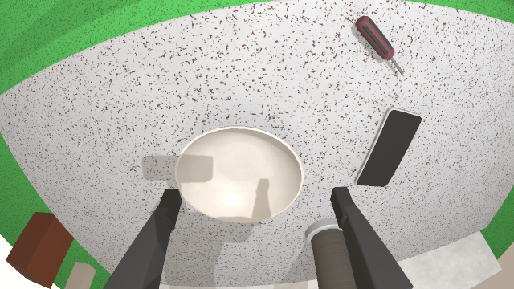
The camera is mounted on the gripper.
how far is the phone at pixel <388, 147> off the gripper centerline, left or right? Right 8.4 inches.
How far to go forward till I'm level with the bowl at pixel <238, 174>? 7.0 inches.
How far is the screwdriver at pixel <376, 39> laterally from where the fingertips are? Right 5.7 inches.
